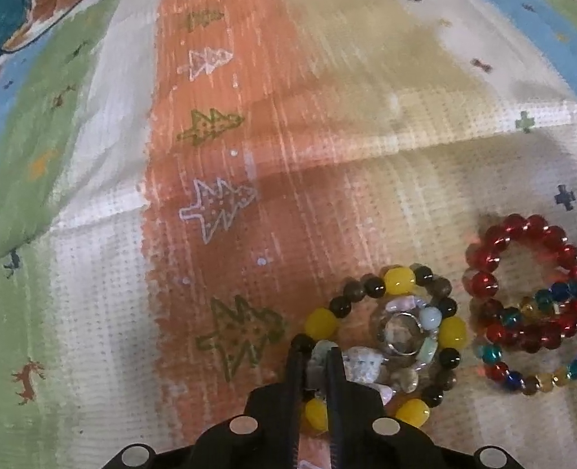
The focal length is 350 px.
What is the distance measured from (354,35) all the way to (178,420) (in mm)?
268

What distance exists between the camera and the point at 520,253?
0.146 meters

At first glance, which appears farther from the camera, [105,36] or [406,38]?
[105,36]

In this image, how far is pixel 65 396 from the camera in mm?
140

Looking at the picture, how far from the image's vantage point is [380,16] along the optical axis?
237 mm

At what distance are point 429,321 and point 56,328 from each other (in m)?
0.192

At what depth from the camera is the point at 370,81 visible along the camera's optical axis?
0.202 metres

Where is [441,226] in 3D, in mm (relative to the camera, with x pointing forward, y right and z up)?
(157, 74, 5)

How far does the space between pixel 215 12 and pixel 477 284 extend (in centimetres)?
30.1

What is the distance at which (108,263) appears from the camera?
0.552ft

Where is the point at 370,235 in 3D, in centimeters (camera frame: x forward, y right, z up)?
(16.0, 3.8, 0.0)

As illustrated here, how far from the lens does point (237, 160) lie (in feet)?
0.614

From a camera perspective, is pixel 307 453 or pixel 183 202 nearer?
pixel 307 453

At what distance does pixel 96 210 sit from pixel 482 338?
21.7 cm

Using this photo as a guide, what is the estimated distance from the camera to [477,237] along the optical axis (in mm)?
153

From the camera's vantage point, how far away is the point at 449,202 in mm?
161

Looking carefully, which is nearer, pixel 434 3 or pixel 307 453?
pixel 307 453

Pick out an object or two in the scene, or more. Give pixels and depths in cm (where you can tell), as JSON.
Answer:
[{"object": "striped cloth", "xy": [250, 101], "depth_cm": 20.8}, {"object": "ring", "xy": [400, 332]}, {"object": "pale stone bracelet", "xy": [366, 366]}, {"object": "yellow-and-dark bead bracelet", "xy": [453, 333]}]
